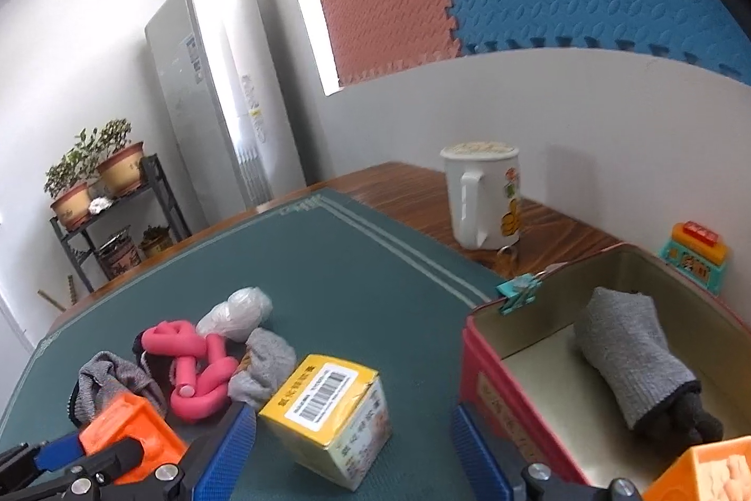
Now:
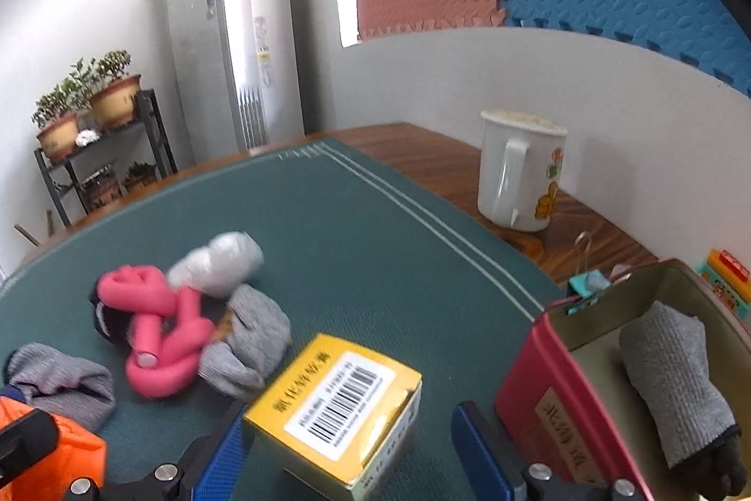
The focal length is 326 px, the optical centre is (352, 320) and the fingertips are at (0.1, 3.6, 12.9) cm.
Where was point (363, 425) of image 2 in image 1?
[335, 408]
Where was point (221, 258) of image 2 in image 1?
[237, 309]
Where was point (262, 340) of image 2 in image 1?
[274, 367]
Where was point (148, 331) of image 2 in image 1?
[185, 369]
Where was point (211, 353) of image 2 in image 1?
[236, 379]
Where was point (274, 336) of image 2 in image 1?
[282, 364]
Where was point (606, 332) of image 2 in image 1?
[569, 322]
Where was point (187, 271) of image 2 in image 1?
[212, 322]
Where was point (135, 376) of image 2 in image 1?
[179, 403]
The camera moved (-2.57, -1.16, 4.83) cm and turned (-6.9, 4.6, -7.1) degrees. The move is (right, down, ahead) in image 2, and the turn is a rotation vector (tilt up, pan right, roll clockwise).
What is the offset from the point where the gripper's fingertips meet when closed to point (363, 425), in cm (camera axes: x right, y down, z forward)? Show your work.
Match in image 1: (335, 408)
Lens distortion: small
With the camera's turn undone = (335, 408) rotated by (6.9, -4.6, 7.1) degrees = (301, 363)
Shift in x = 301 − 363 = -62 px
Pixels from centre = 301 − 352 = -51 px
Depth = (focal length × move right − pixels from centre × move ahead) / shift = (326 × (-2.57) − (-51) × 4.83) / (-62) = (-837.82 − (-246.33)) / (-62) = -591.49 / (-62) = 9.5 cm
Right of the camera = (x − centre x) × depth / focal length = (363 − 352) × 9.5 / 326 = 0.3 cm
Down from the camera = (y − centre y) × depth / focal length = (425 − 320) × 9.5 / 326 = 3.1 cm
Offset = (right, down, depth) − fingertips = (0.3, 3.1, 9.5) − (0.1, 3.6, 12.9) = (0.2, -0.5, -3.4) cm
Between the fingers? maybe
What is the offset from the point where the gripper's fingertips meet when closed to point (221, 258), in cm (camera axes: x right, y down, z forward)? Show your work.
Match in image 1: (237, 309)
Lens distortion: too large to triangulate
Depth by eye ≈ 20.1 cm
Right of the camera ≈ -8.7 cm
Down from the camera ≈ -4.1 cm
Offset = (right, down, depth) − fingertips = (-8.7, -4.1, 20.1) − (0.1, 3.6, 12.9) = (-8.8, -7.7, 7.2) cm
Between the fingers? no
